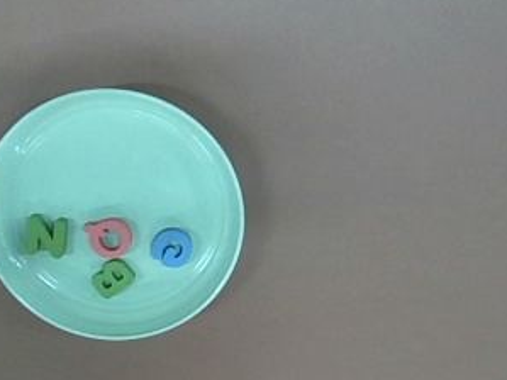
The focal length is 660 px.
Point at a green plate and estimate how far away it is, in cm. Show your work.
Pixel: (95, 155)
Edge pixels: (72, 332), (150, 97)
Span in the image = √((150 - 72)² + (332 - 97)²) = 248 px
True span ≈ 19.6 cm
Depth = focal length · true span / span in the image = 660 · 19.6 / 248 = 52.2 cm
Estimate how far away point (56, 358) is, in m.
0.554
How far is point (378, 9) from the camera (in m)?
0.484
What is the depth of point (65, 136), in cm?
49.5
